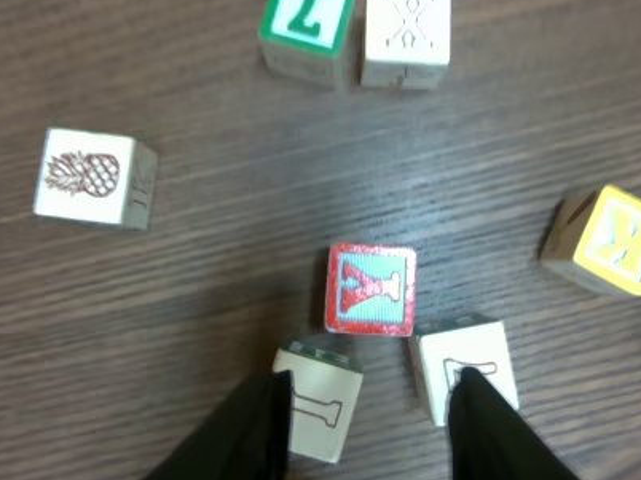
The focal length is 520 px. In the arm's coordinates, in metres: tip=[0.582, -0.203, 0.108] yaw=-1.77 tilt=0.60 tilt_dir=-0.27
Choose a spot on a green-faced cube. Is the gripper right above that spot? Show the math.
Green-faced cube: at (310, 10)
Where the gripper would land: (337, 338)
Error right in the picture ≈ -0.012 m
Error up in the picture ≈ 0.116 m
Picture right, in the arm's axes = (cos(yaw), sin(yaw)) = (cos(-1.77), sin(-1.77)) = (-0.198, -0.980)
Picture up, in the arm's axes = (-sin(yaw), cos(yaw)) = (0.980, -0.198)
Move = error right * picture right + error up * picture up = -0.012 * (-0.198, -0.980) + 0.116 * (0.980, -0.198) = (0.116, -0.011) m
New position = tip + move = (0.582, -0.203) + (0.116, -0.011) = (0.698, -0.214) m
Length of the move = sqrt(0.116^2 + (-0.011)^2) = 0.117 m
Lined up (within 0.02 m)? 0.117 >= 0.02, so no
